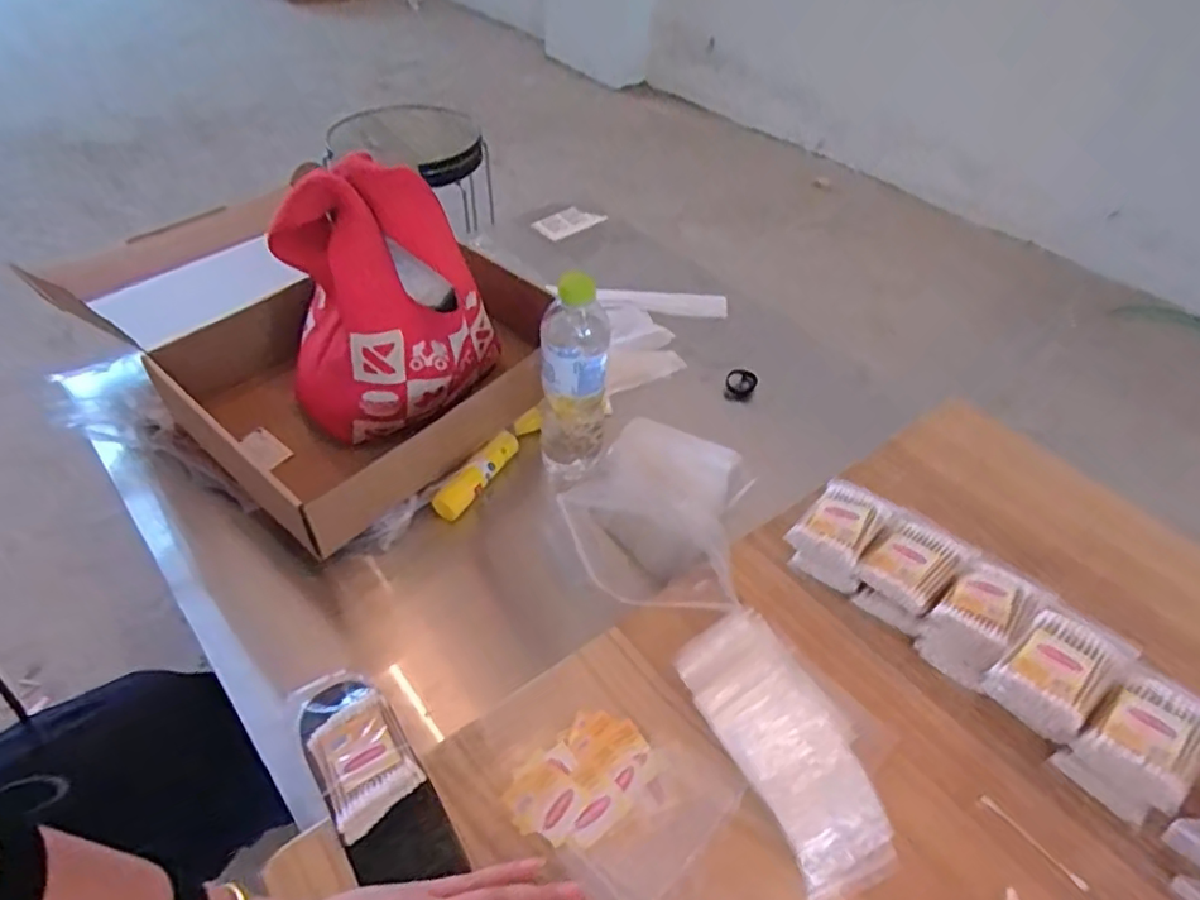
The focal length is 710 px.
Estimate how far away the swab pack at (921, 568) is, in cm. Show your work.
Endpoints: (937, 528), (887, 599)
Real size ≈ 7.0 cm
Apparent size = √((937 - 887)² + (599 - 528)²) = 87 px
Distance from the camera = focal length × real size / apparent size = 710 × 7.0 / 87 = 57.1 cm
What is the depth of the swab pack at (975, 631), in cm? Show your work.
Endpoints: (1017, 574), (936, 669)
Real size ≈ 9.7 cm
Apparent size = √((1017 - 936)² + (669 - 574)²) = 125 px
Distance from the camera = focal length × real size / apparent size = 710 × 9.7 / 125 = 55.1 cm
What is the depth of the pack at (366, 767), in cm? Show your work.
Endpoints: (333, 714), (387, 813)
Real size ≈ 7.7 cm
Apparent size = √((387 - 333)² + (813 - 714)²) = 113 px
Distance from the camera = focal length × real size / apparent size = 710 × 7.7 / 113 = 48.4 cm
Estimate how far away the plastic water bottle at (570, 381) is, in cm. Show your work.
Endpoints: (574, 269), (574, 481)
Real size ≈ 20.6 cm
Apparent size = 481 - 269 = 212 px
Distance from the camera = focal length × real size / apparent size = 710 × 20.6 / 212 = 69.0 cm
